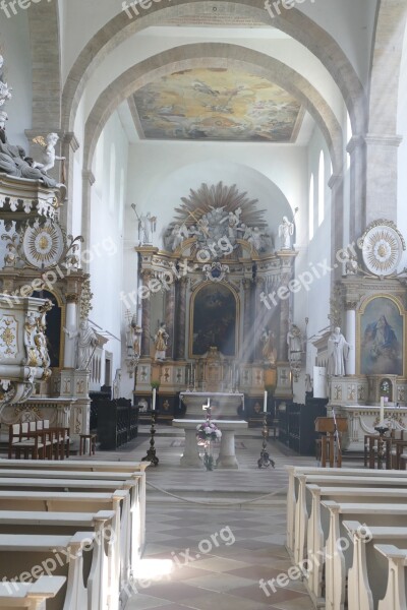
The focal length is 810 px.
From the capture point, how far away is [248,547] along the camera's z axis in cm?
709

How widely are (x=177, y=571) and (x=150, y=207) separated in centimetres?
2232

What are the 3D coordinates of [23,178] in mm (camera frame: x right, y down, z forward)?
(-1736, -1224, 7836)

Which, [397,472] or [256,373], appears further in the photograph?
[256,373]

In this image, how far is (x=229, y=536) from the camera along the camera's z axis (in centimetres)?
754

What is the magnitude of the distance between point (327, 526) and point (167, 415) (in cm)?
2041

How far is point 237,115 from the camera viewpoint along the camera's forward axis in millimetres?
24281

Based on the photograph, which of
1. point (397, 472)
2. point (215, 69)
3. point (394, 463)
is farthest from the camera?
point (215, 69)

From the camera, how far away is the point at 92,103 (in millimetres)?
19031

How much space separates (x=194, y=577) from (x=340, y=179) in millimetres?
14775

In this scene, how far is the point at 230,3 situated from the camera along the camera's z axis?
16656 millimetres

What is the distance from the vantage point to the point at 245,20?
18.7 metres

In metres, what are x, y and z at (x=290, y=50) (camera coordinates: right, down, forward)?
(2.11, -6.18, 19.64)

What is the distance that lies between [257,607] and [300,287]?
69.7 feet

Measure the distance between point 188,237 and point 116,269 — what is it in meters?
4.01

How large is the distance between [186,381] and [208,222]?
5651mm

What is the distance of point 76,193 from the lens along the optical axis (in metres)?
17.8

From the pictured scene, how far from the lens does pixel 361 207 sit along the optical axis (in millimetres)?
15992

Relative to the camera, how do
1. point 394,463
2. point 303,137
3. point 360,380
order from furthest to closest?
point 303,137
point 360,380
point 394,463

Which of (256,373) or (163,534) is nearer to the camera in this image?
(163,534)

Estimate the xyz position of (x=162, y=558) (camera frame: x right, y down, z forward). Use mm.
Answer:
(-333, 2054, 6559)

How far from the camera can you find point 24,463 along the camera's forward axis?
704cm

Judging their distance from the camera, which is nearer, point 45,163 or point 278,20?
point 45,163
